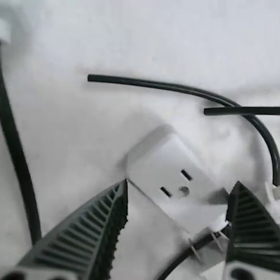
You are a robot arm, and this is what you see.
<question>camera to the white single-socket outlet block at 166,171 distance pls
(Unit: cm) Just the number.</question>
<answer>12.2</answer>
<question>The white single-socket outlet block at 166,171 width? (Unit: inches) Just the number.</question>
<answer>1.2</answer>
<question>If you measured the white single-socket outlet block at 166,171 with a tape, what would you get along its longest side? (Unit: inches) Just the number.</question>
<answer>2.2</answer>
